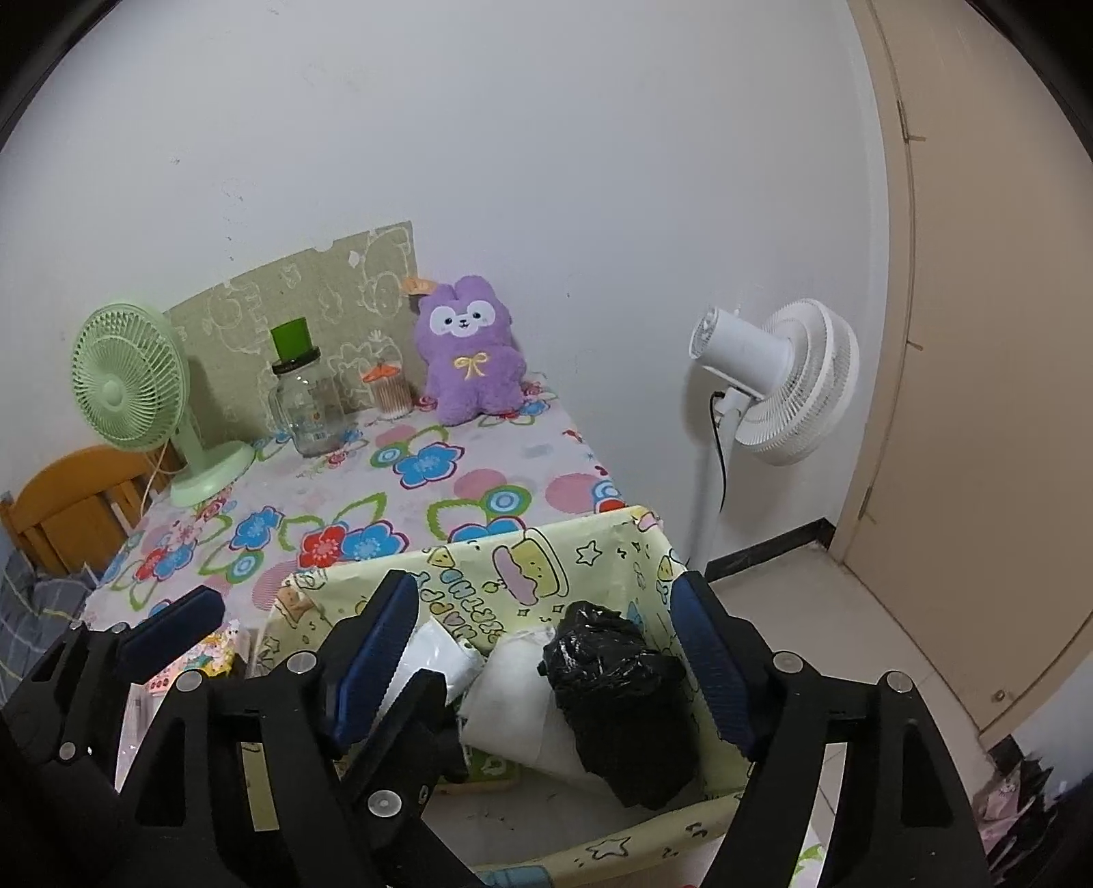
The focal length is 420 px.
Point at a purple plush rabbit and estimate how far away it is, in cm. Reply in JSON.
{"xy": [468, 348], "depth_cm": 52.7}
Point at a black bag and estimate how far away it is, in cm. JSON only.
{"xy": [618, 690], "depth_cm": 15.3}
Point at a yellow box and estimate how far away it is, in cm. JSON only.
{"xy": [477, 567], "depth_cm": 20.0}
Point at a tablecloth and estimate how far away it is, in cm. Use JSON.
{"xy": [437, 478], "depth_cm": 44.0}
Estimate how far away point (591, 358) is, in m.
0.704
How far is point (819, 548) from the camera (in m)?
1.164
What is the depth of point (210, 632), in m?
0.117
